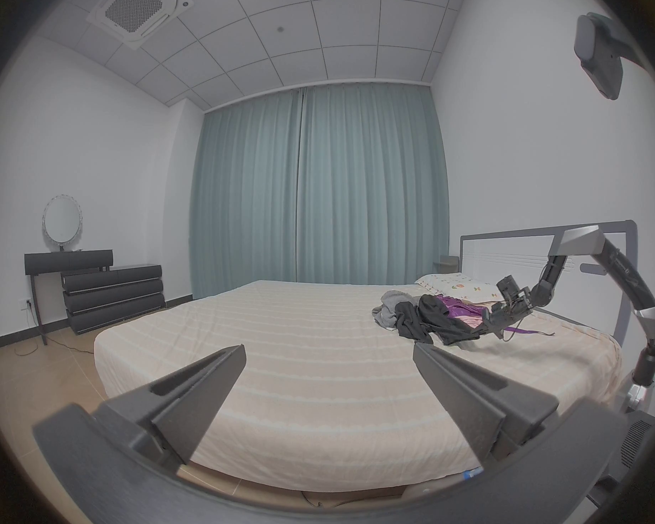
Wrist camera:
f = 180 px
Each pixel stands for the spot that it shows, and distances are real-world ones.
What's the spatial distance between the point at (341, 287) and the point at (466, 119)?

The 3D distance between the point at (341, 287) and the point at (466, 119) comes to 193 centimetres.

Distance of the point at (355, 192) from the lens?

From the viewpoint of this photo, the point at (355, 192) is 189 centimetres away.

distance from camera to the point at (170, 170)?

From where the picture was taken, the point at (170, 170) is about 179 centimetres away.

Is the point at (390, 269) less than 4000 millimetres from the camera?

yep

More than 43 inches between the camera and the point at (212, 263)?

yep

